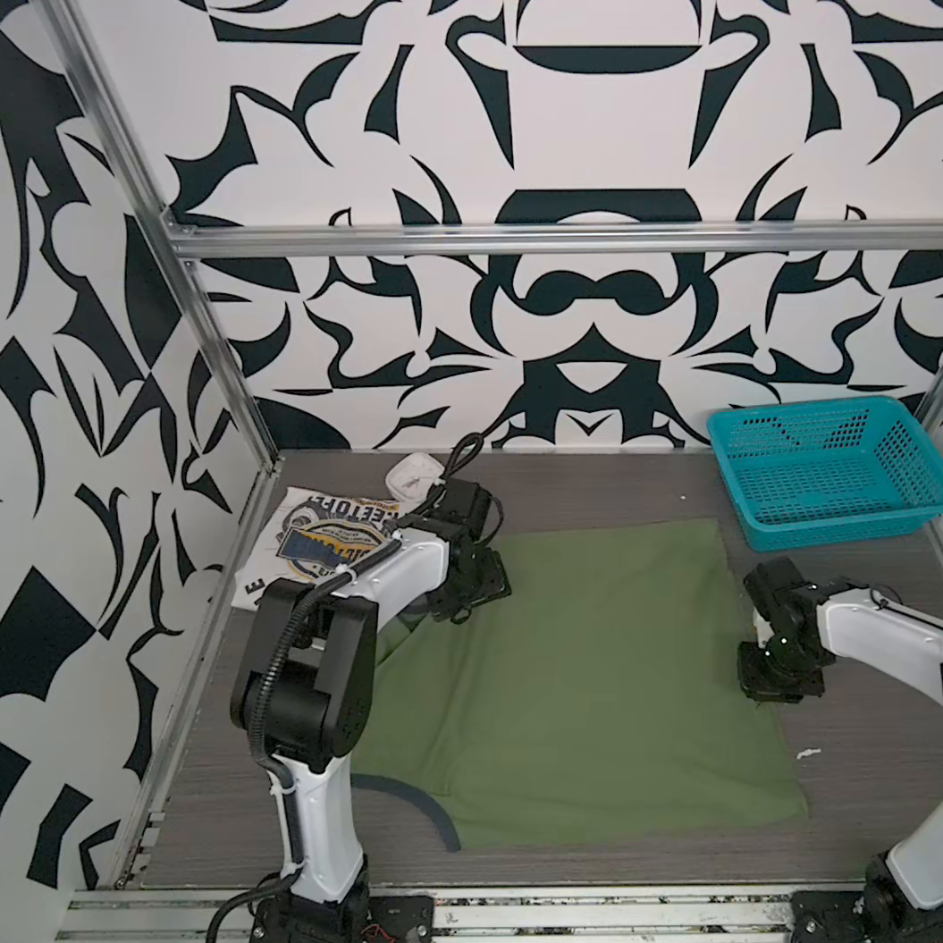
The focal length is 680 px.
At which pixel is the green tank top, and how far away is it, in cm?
(614, 688), 94.5 cm
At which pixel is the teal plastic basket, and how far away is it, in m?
(852, 468), 1.217 m
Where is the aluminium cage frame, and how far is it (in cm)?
(193, 244), 95.3 cm
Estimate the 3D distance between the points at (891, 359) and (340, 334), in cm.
91.3
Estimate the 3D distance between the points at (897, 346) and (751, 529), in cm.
42.9
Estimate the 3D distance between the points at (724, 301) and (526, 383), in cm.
35.3
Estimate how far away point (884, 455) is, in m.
1.192
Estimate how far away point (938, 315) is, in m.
1.062
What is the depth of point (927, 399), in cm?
118.5
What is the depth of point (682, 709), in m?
0.924
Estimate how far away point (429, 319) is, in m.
1.078
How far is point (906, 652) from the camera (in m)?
0.576
